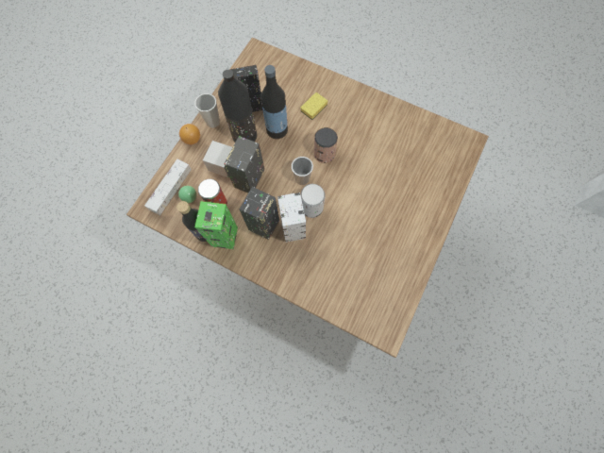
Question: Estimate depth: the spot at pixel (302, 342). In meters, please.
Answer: 1.7 m.

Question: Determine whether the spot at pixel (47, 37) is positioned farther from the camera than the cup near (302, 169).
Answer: Yes.

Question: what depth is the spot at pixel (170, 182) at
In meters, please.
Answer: 1.2 m.

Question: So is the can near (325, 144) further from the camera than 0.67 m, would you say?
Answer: Yes.

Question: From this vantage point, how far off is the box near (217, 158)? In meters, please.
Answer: 1.2 m.

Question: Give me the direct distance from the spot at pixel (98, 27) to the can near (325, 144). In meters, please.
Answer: 2.0 m.

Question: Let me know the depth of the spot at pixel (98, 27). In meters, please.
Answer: 2.3 m.

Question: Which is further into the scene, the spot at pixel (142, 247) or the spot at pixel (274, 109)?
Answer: The spot at pixel (142, 247).

